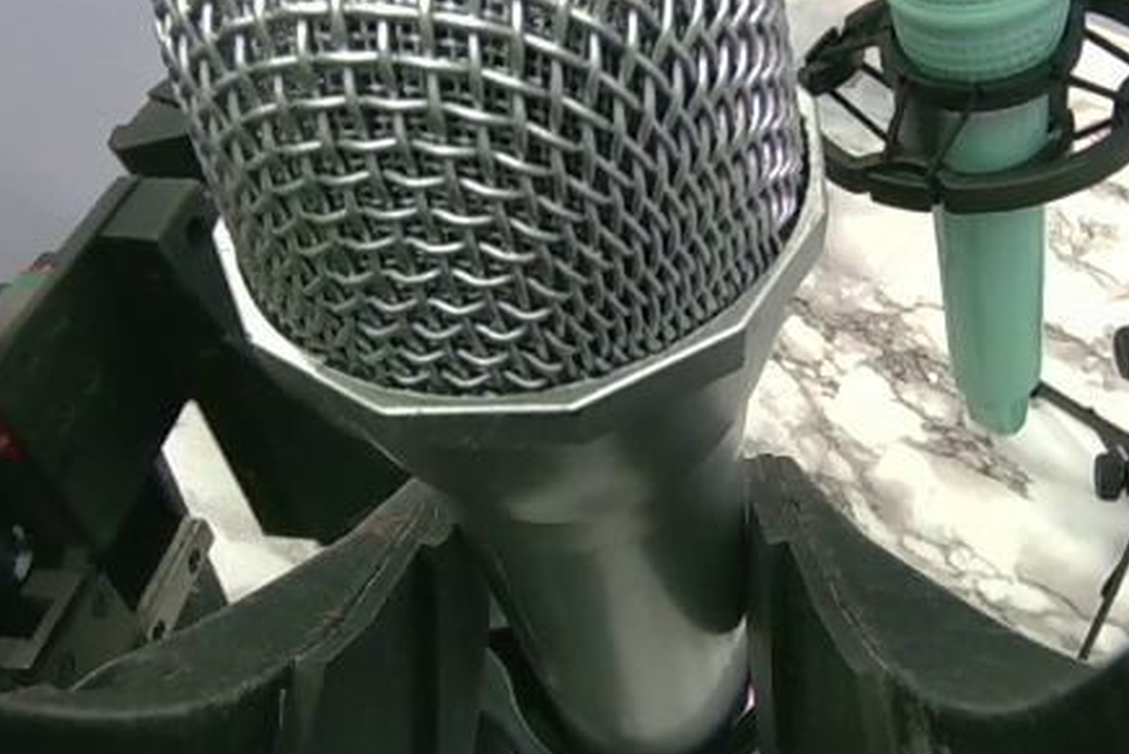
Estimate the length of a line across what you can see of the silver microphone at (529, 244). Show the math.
True size ~ 5.1 cm
Edges: (253, 329), (820, 156)
Size in pixels = sqrt((820 - 253)**2 + (329 - 156)**2) = 593 px
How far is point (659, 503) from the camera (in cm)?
10.3
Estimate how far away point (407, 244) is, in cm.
7.4
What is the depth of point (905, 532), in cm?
52.6
